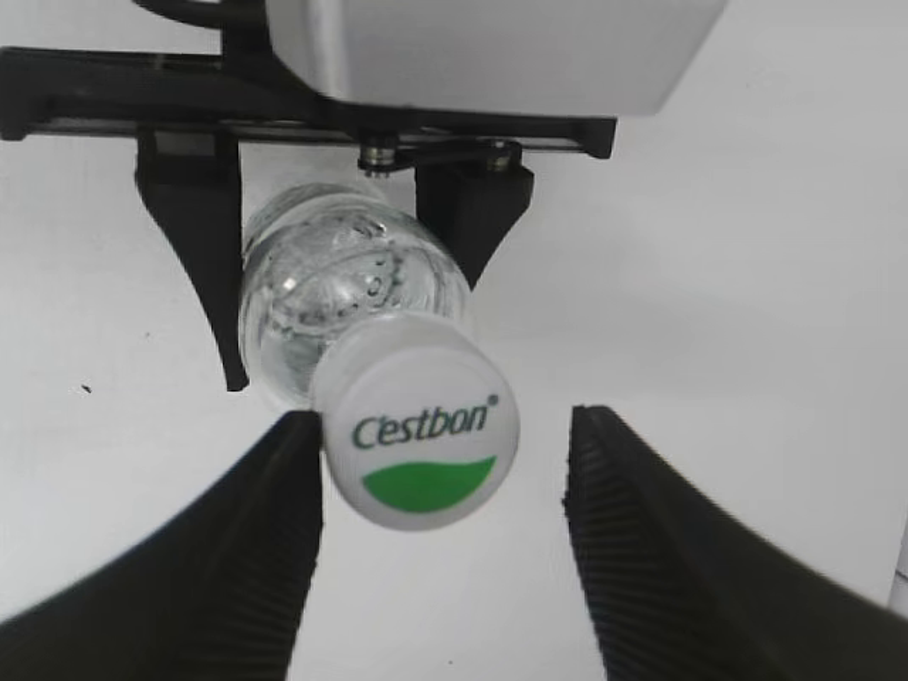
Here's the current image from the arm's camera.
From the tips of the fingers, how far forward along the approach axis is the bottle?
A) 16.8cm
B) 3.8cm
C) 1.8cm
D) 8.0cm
B)
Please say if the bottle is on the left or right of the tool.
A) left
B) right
A)
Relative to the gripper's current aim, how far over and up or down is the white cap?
left: 0.5cm and up: 1.7cm
